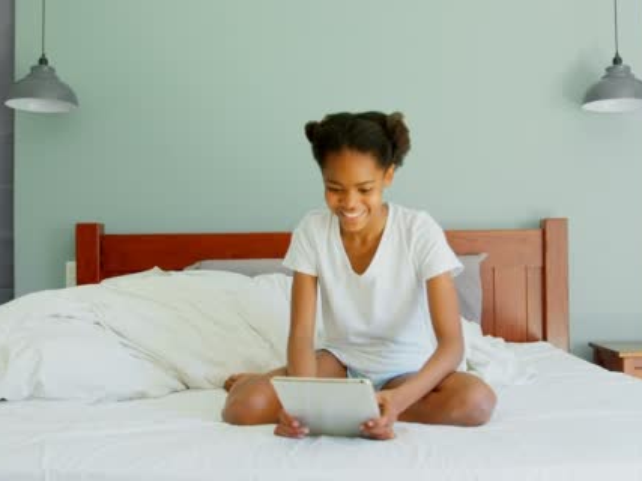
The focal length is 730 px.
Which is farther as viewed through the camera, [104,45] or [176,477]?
[104,45]

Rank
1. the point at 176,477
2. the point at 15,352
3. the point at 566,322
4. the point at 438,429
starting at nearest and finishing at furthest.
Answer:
the point at 176,477 < the point at 438,429 < the point at 15,352 < the point at 566,322

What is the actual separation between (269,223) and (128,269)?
0.57 m

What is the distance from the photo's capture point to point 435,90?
2.90 meters

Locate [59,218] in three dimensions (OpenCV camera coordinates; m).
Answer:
(-1.04, -0.09, 2.96)

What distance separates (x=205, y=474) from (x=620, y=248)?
2.22 meters

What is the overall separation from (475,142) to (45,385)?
1862 millimetres

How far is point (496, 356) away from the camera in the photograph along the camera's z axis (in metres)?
1.95

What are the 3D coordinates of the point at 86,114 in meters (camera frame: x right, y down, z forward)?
(-0.94, -0.50, 2.97)

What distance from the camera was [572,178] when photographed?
9.42 ft

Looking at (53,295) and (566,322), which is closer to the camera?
(53,295)

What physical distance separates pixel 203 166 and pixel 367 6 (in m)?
0.91

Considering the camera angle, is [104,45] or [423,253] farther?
[104,45]

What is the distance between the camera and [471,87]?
9.49ft

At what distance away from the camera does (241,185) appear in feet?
9.59

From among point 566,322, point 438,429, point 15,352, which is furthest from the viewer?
point 566,322

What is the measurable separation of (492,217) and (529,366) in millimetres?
913

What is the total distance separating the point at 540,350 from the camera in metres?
2.45

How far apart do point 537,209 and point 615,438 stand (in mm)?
1706

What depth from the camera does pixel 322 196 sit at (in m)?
2.90

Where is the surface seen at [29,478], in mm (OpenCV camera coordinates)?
(-462, 378, 1174)

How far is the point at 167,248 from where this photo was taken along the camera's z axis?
9.21 feet

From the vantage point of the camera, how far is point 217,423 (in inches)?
57.9
